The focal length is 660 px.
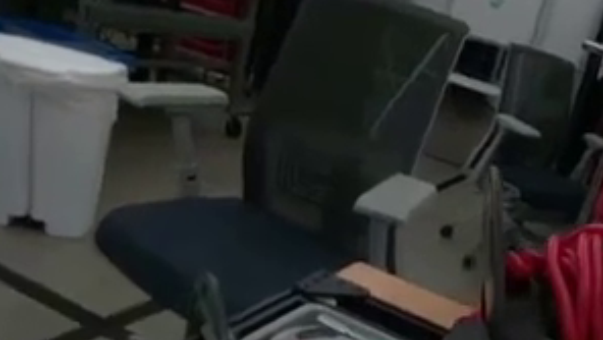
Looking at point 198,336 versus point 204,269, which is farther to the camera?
point 204,269

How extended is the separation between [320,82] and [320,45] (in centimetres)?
8.7

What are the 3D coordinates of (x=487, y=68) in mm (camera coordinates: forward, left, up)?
(4771, -1365, 754)

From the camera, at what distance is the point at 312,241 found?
1543 millimetres

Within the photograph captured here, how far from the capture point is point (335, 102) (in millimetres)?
1587

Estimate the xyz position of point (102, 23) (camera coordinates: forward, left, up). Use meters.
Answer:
(3.509, 0.920, 0.690)

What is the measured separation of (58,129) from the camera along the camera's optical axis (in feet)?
7.817

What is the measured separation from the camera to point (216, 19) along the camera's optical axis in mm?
3899

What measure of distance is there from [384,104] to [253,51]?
2652 mm

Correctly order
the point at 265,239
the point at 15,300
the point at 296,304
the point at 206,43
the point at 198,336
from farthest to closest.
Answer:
the point at 206,43 > the point at 15,300 > the point at 265,239 > the point at 296,304 > the point at 198,336

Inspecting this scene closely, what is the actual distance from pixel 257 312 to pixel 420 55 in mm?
1014

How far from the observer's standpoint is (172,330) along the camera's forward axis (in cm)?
203.9

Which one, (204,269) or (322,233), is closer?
(204,269)

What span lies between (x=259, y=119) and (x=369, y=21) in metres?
0.359

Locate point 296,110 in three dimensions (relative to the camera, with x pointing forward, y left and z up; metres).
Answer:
(1.636, 0.005, 0.139)

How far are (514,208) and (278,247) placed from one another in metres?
1.823

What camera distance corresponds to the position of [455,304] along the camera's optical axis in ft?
2.444

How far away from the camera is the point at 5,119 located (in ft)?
7.837

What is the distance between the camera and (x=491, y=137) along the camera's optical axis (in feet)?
10.071

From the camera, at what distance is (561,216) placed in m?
2.861

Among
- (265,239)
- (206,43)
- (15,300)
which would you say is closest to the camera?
(265,239)

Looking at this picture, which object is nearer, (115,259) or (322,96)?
(115,259)

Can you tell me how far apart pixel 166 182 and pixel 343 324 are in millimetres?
2540
